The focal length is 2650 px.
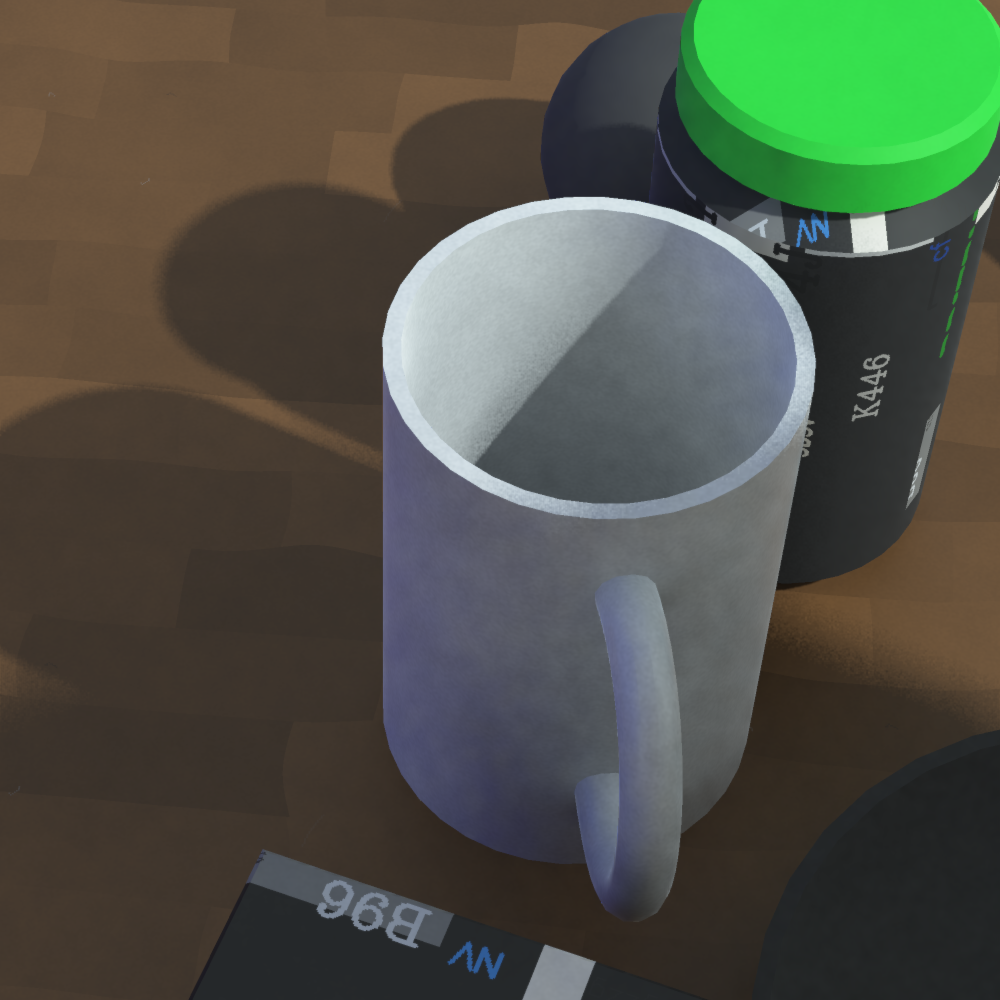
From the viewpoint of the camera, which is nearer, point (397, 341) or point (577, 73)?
point (397, 341)

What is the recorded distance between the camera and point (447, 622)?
0.44m

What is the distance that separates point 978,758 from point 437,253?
13.2 cm

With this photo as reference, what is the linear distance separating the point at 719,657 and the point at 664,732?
0.05 meters

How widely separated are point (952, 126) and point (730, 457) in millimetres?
73

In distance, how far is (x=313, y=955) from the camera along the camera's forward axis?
39.5cm

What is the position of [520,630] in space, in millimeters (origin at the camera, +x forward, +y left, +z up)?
(428, -3, -21)

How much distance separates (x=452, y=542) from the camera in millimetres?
421

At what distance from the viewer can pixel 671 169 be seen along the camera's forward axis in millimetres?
456

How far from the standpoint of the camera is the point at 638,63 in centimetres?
53.6

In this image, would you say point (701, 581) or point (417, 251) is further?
point (417, 251)

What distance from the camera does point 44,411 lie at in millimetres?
544

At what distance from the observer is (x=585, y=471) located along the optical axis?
49.8 centimetres

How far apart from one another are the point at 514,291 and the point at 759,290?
44 millimetres

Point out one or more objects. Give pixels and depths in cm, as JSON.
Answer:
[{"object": "mug", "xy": [540, 587], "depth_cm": 41.8}]

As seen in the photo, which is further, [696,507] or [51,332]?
[51,332]

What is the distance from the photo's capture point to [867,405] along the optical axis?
47.7cm

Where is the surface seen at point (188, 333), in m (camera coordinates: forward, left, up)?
(0.559, 0.066, 0.035)
